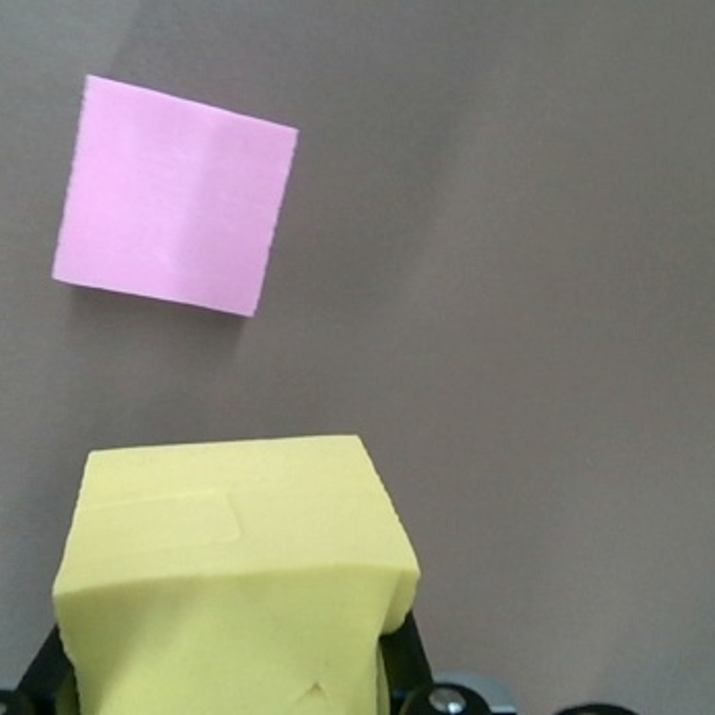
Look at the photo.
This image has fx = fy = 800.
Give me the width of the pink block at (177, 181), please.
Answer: 2.3 in
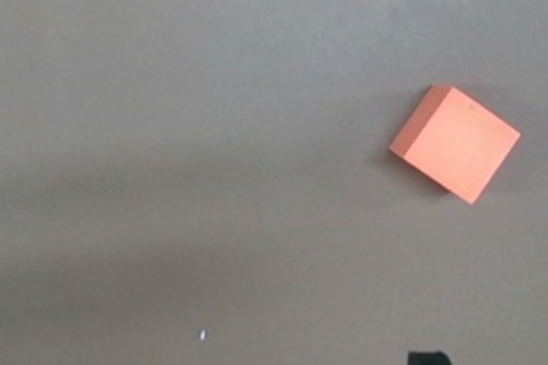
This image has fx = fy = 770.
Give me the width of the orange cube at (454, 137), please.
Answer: 2.7 in
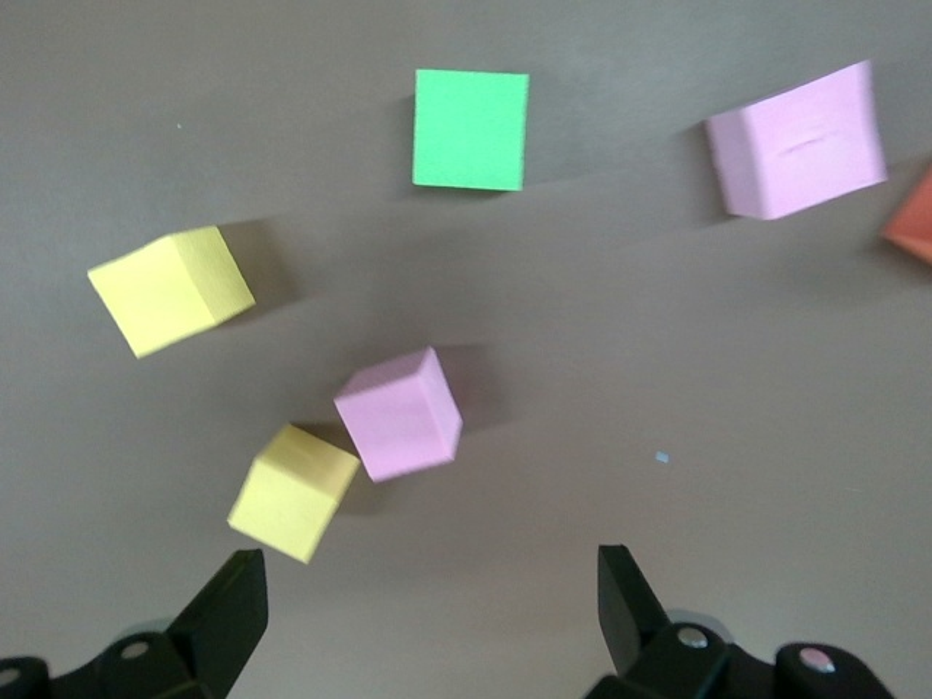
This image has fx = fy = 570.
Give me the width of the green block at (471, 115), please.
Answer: 2.4 in
